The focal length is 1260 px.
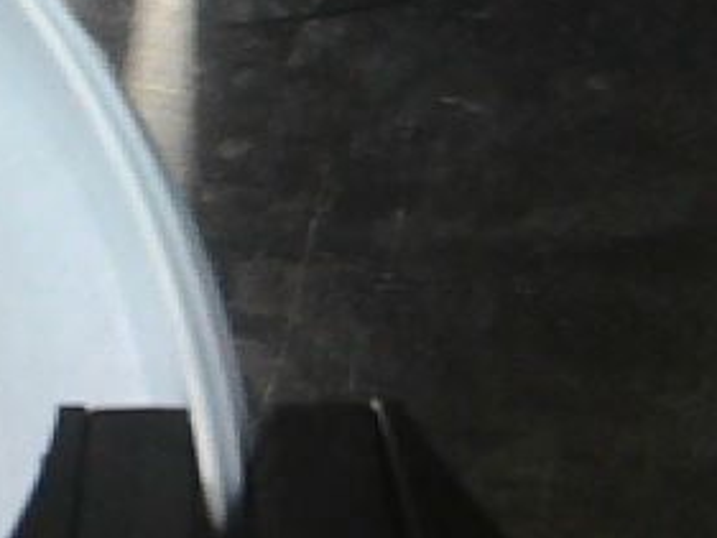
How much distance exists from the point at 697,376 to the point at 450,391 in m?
0.05

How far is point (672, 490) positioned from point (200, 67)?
0.15 meters

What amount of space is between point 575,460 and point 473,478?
0.068 feet

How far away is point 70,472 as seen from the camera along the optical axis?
0.325 ft

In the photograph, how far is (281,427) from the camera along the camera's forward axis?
10.6 centimetres

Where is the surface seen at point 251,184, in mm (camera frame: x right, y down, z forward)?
(-25, -20, 299)

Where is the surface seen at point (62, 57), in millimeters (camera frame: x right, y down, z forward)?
(-30, -22, 126)

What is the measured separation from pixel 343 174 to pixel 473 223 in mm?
32

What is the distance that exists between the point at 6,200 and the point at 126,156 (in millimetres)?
26

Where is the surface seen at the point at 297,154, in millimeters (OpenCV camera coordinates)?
(-15, -27, 301)

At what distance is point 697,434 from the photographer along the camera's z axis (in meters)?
0.27

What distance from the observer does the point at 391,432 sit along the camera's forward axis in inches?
4.20

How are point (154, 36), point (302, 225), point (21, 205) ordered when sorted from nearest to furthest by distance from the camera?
point (21, 205) < point (302, 225) < point (154, 36)

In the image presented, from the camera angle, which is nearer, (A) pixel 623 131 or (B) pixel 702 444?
(B) pixel 702 444

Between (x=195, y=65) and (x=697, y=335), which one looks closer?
(x=697, y=335)

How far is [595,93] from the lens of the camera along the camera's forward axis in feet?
0.99

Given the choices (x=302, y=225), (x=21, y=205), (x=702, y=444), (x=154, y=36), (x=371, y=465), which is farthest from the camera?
(x=154, y=36)

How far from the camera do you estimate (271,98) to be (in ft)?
1.01

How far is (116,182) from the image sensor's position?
128 mm

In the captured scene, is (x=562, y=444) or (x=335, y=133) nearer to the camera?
(x=562, y=444)

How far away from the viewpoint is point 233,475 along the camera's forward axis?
103 mm

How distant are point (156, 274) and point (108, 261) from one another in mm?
21

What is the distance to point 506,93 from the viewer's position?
0.995 ft
